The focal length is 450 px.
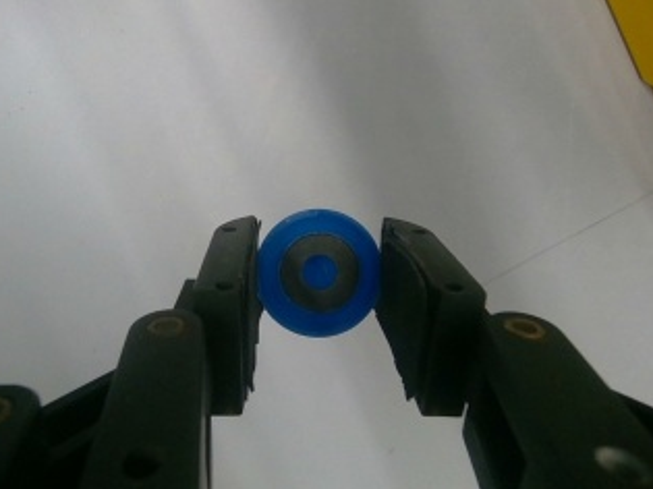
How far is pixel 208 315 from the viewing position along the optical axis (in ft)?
0.23

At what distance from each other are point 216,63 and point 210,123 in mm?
26

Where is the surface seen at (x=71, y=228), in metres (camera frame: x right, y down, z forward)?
(-0.111, -0.007, 0.185)

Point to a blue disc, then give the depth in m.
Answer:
(318, 272), 0.091 m

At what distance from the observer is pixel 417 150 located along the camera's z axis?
0.21m

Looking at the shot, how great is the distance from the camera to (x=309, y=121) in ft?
0.65

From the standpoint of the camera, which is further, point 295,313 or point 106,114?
point 106,114

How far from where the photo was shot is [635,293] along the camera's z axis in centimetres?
22.6

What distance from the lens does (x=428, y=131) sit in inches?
8.09

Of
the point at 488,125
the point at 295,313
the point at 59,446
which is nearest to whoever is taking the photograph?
the point at 59,446

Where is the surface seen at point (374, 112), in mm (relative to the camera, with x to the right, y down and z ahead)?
(20, -58, 201)

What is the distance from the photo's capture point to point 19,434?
0.166ft

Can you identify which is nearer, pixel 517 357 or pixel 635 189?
pixel 517 357

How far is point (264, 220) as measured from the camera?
198mm

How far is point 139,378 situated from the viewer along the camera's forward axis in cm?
5.8

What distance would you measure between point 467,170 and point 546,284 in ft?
0.21

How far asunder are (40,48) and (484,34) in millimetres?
191
